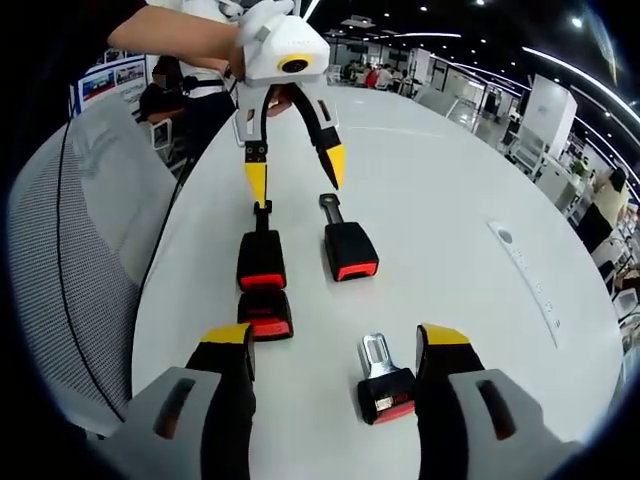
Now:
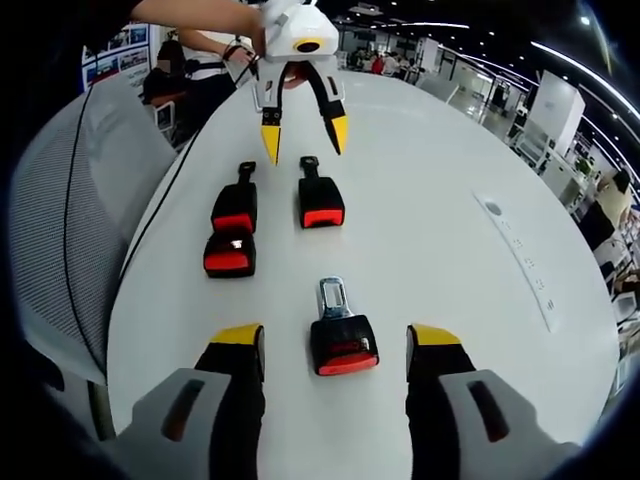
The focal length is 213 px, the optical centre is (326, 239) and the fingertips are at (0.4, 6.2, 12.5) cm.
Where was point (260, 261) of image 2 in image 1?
[296, 320]
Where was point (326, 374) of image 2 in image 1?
[374, 423]
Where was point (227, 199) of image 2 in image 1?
[250, 253]
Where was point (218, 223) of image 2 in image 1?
[246, 282]
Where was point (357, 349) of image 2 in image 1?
[405, 400]
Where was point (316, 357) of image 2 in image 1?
[364, 409]
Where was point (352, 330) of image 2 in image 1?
[398, 383]
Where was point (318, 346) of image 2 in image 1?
[365, 399]
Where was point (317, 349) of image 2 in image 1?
[364, 402]
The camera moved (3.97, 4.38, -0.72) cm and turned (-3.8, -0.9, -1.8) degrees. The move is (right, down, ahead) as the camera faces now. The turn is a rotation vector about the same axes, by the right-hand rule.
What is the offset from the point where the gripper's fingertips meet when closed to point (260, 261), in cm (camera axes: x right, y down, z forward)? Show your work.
In image 1: (296, 320)
Lens distortion: too large to triangulate
Estimated depth: about 21.4 cm
Right of the camera: about -7.0 cm
Down from the camera: about 2.3 cm
From the fingertips = (right, down, depth) - fingertips = (-7.0, 2.3, 21.4) - (0.4, 6.2, 12.5) = (-7.4, -3.9, 8.9) cm
Would the fingertips close on that exact spot? no
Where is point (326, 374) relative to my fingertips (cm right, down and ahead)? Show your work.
In image 1: (374, 423)
Lens distortion: too large to triangulate
Estimated depth: about 14.4 cm
Right of the camera: about 0.0 cm
Down from the camera: about 10.7 cm
From the fingertips = (right, down, depth) - fingertips = (0.0, 10.7, 14.4) - (0.4, 6.2, 12.5) = (-0.4, 4.5, 1.9) cm
Would the fingertips close on that exact spot? no
